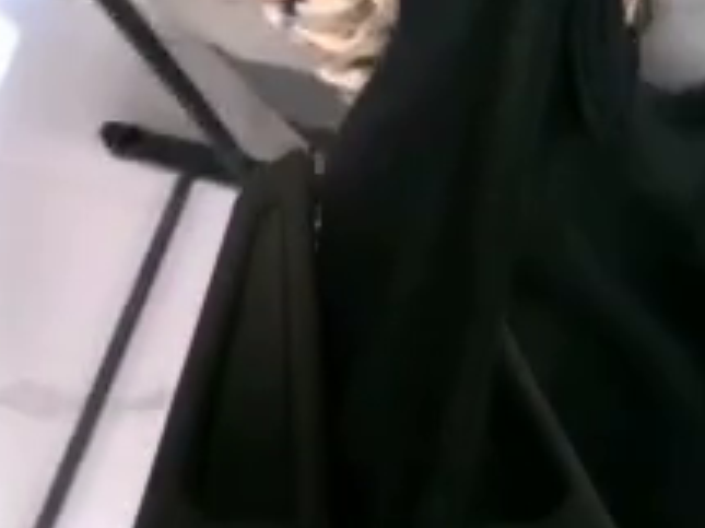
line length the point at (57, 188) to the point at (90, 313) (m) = 0.17
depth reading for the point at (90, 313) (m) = 1.22
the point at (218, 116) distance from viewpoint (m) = 1.10
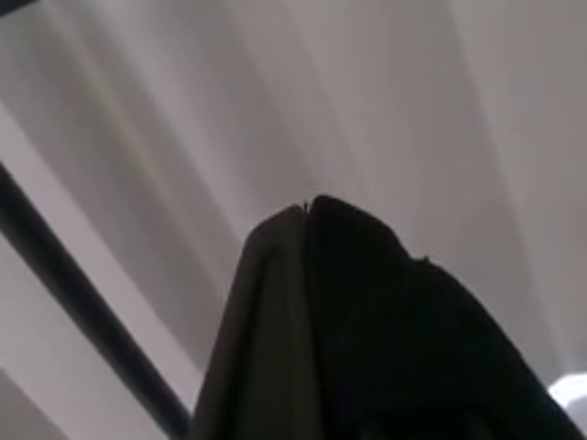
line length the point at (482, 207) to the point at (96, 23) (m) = 0.51
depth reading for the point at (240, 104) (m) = 0.98
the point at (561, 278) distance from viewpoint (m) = 1.20
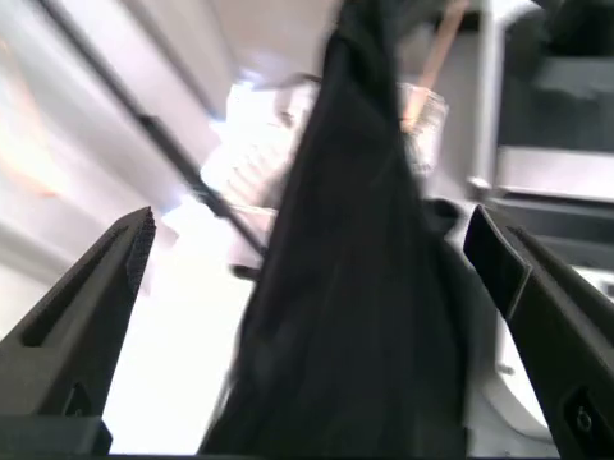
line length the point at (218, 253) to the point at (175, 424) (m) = 0.54
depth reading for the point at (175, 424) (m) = 1.15
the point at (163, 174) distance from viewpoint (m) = 1.42
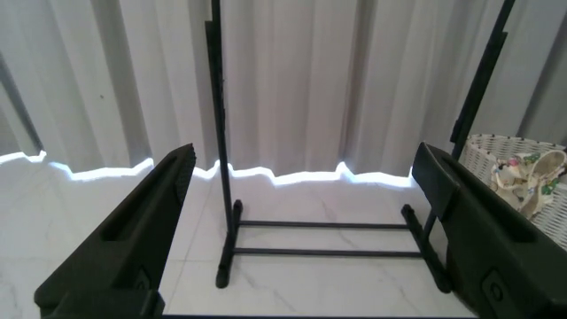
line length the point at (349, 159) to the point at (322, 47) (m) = 0.57
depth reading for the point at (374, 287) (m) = 0.91
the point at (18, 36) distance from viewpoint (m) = 1.16
